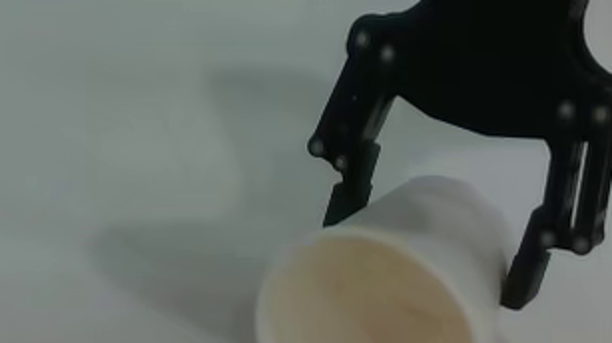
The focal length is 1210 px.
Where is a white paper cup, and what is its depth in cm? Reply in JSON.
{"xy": [377, 314], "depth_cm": 39.3}
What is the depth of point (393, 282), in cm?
38.7
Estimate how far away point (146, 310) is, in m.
0.434
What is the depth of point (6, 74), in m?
0.575
